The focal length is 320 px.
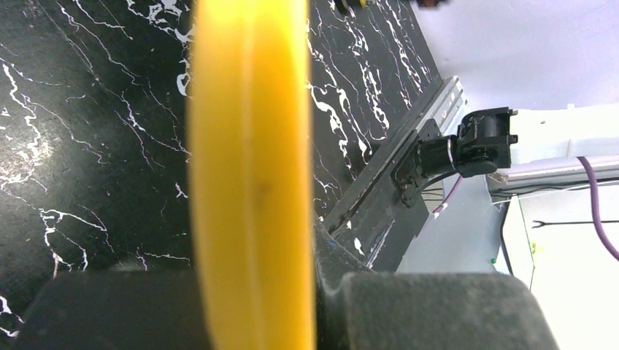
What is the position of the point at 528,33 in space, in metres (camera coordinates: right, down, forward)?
(0.429, -0.277, 0.595)

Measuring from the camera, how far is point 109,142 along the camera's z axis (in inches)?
9.41

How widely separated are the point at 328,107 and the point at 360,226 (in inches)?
6.53

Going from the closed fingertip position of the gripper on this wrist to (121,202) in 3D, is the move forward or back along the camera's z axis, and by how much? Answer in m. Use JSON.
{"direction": "forward", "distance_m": 0.090}

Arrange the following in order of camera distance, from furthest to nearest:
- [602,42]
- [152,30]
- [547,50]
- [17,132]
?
[547,50] > [602,42] > [152,30] > [17,132]

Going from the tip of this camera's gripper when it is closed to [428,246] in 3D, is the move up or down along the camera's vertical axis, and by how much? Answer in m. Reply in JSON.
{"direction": "down", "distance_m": 0.100}

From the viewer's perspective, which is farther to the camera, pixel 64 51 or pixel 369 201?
pixel 369 201

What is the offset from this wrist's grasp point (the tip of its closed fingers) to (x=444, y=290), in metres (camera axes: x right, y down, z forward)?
(0.017, -0.006, -0.117)

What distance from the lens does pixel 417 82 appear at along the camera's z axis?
0.600 m

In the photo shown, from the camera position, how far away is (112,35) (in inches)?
9.86

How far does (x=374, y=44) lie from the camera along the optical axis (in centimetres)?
51.3

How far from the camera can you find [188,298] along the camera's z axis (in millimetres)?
32

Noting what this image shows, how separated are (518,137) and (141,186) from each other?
45.5 cm

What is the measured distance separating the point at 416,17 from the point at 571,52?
0.954 feet

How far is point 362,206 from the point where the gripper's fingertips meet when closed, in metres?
0.301

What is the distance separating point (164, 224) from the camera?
258mm

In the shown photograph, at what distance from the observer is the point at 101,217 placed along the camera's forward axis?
0.751 feet

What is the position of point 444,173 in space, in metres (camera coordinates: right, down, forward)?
(0.232, -0.008, 0.517)

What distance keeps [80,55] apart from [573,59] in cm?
77.0

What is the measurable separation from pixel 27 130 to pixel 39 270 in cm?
9.2

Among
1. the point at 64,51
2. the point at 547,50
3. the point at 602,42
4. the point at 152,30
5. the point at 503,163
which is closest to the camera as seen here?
the point at 64,51

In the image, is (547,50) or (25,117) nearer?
(25,117)

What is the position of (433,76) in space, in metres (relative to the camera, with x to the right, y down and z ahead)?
(0.273, -0.213, 0.659)

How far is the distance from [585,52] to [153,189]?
0.748 m

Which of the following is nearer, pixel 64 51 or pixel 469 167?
pixel 64 51

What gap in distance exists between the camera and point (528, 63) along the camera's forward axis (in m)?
0.627

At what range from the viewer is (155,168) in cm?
26.0
